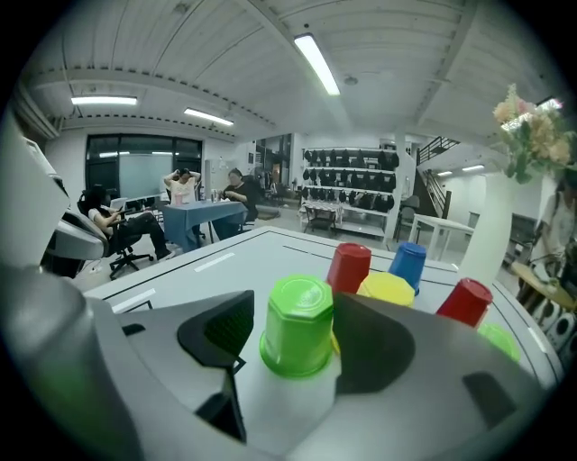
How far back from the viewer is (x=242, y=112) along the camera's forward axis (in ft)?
8.91

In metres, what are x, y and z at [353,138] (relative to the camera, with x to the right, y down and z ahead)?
(1.760, -2.567, 3.306)

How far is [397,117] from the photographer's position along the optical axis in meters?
2.15

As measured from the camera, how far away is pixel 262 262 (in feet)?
0.89

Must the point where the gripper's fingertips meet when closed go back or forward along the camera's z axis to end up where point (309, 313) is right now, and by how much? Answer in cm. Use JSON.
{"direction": "back", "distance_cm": 3.2}

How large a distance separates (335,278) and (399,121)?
408.9 cm

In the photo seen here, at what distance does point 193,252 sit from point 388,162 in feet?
10.18

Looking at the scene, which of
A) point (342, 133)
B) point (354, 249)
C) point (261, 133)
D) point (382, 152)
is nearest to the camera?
point (354, 249)

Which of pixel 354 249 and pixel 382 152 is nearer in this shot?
pixel 354 249

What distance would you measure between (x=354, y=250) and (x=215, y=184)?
15.815ft

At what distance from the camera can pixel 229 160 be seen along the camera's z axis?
13.960 feet

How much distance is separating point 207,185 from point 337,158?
3.98 m

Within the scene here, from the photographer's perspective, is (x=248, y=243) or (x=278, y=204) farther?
(x=278, y=204)

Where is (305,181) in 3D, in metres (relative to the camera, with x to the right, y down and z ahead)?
(0.293, -1.078, 3.091)

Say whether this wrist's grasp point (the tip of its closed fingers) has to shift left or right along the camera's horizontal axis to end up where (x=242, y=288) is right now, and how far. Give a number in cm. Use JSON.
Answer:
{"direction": "left", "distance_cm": 7.0}

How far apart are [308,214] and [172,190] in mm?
2490

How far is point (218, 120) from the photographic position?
2.42 metres

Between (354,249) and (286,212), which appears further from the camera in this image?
(286,212)

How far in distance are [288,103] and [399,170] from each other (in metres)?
2.88

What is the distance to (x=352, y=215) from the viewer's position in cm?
334.5

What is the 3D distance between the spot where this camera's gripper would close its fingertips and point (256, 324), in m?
0.08

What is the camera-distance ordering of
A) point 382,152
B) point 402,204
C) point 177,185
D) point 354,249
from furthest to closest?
1. point 402,204
2. point 382,152
3. point 177,185
4. point 354,249

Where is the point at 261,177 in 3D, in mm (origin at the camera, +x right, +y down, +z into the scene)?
(-1126, -1807, 4732)

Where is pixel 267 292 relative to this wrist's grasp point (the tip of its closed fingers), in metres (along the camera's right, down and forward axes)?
(-0.031, 0.045, 0.084)

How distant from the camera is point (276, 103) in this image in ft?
8.12

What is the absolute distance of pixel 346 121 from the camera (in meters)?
2.88

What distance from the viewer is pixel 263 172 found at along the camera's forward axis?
15.173ft
